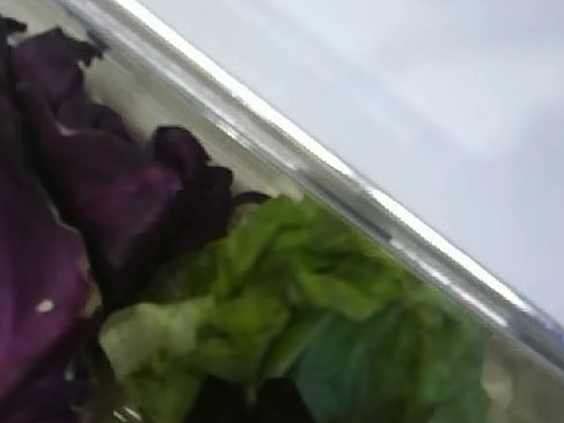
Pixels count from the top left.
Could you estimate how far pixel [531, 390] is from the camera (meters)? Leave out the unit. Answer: 0.164
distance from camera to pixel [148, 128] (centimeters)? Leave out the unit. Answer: 15.3
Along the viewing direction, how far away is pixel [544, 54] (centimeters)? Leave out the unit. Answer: 16.9
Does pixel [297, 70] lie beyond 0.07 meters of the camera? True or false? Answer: True.
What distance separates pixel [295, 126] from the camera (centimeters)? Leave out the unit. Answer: 16.7
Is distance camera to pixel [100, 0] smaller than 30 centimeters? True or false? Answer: True.
